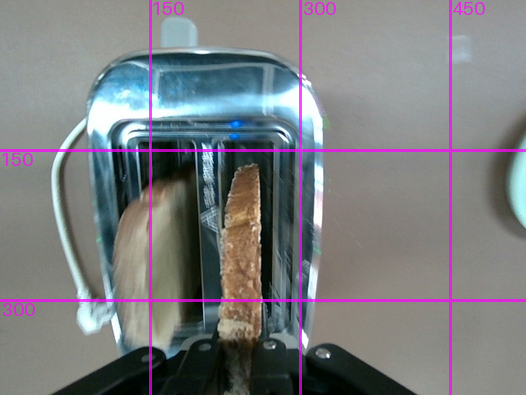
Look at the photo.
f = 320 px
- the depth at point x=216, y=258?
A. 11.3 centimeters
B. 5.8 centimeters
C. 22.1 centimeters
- C.
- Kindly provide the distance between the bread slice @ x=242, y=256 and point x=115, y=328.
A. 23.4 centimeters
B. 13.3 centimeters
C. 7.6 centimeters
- B.
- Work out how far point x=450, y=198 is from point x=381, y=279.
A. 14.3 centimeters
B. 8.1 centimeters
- A.
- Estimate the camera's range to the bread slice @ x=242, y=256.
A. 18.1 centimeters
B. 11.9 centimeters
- B.
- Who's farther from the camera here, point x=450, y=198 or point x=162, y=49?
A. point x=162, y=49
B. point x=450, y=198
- B.
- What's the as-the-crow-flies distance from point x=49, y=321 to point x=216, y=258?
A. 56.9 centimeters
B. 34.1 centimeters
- B.
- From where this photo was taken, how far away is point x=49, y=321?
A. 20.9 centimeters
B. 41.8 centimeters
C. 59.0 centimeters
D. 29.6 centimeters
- B.
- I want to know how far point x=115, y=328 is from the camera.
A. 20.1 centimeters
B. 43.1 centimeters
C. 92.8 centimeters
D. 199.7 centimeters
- A.
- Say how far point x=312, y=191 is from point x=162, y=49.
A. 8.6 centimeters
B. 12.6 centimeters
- B.
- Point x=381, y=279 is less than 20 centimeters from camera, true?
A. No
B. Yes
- A.
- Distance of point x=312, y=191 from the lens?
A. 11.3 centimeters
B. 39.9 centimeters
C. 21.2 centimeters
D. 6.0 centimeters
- C.
